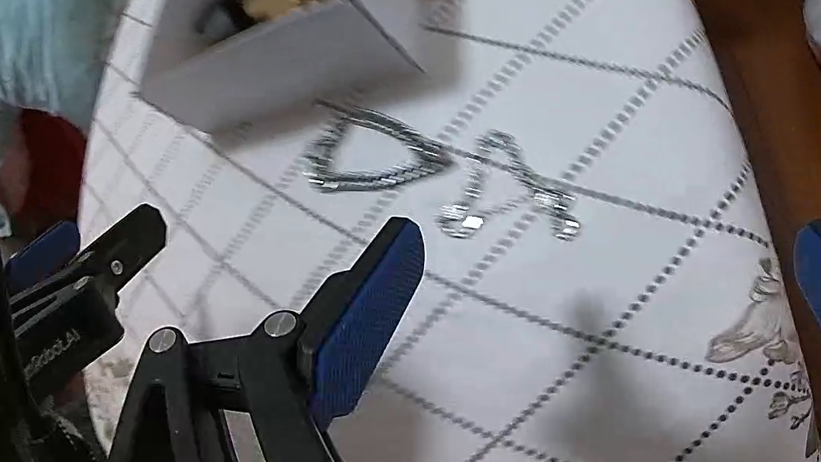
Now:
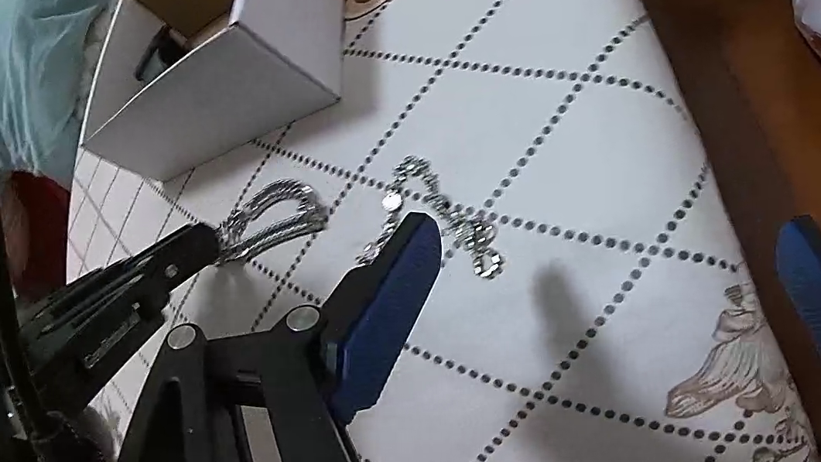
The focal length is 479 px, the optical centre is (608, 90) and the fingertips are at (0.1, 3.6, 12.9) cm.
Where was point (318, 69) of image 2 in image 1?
[407, 43]
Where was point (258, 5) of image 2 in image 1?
out of view
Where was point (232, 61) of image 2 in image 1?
[329, 30]
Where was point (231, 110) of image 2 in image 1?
[311, 72]
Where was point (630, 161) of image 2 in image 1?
[691, 150]
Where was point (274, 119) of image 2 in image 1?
[348, 84]
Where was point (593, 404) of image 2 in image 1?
[648, 349]
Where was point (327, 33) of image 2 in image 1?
[412, 10]
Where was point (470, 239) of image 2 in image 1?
[550, 205]
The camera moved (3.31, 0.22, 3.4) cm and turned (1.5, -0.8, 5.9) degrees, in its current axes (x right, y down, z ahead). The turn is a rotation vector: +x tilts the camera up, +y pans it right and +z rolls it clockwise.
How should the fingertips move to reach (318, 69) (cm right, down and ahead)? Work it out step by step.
Match in image 1: (407, 43)
Lens distortion: too large to triangulate
Depth ≈ 18.6 cm
Right of the camera ≈ -13.0 cm
Down from the camera ≈ -0.9 cm
From the fingertips = (right, down, depth) - fingertips = (-13.0, -0.9, 18.6) - (0.1, 3.6, 12.9) = (-13.1, -4.5, 5.7) cm
Is that point where the fingertips would close? no
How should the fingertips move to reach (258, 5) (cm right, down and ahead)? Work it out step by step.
Match in image 1: out of view, so can't triangulate
Depth ≈ 15.0 cm
Right of the camera ≈ -13.9 cm
Down from the camera ≈ -3.3 cm
From the fingertips = (right, down, depth) - fingertips = (-13.9, -3.3, 15.0) - (0.1, 3.6, 12.9) = (-14.0, -6.9, 2.1) cm
Is that point where the fingertips would close? no
